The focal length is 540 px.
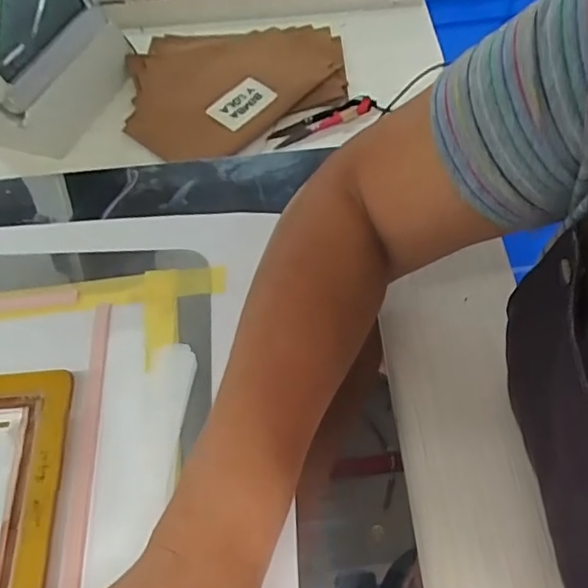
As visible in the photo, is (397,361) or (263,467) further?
(397,361)

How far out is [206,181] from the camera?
470 mm

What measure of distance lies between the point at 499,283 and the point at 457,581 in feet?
0.742

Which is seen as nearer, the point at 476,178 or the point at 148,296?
the point at 476,178

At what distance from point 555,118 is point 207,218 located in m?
0.286

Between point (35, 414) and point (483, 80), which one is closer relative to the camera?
point (483, 80)

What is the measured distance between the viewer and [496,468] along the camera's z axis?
1.083 ft

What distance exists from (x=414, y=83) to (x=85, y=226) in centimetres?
31.2

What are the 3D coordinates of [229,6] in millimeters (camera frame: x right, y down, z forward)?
(-67, -311, 657)

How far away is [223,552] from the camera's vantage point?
0.234 meters

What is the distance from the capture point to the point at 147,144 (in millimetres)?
558

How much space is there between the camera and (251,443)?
261mm

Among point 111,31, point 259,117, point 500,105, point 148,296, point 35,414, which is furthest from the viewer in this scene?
point 111,31

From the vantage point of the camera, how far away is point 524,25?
254 mm

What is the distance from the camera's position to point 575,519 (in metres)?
0.214

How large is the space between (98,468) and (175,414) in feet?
0.185

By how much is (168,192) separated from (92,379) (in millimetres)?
175

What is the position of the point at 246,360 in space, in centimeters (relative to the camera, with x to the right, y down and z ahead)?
(-2.4, 3.6, 28.3)

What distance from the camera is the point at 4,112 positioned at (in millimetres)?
524

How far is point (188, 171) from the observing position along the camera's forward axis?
486mm

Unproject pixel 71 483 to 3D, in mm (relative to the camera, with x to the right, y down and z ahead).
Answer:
(-134, 116, 331)

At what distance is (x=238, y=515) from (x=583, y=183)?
22.2 centimetres

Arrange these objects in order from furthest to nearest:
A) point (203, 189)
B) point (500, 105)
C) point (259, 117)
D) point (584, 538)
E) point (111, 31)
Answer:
1. point (111, 31)
2. point (259, 117)
3. point (203, 189)
4. point (500, 105)
5. point (584, 538)
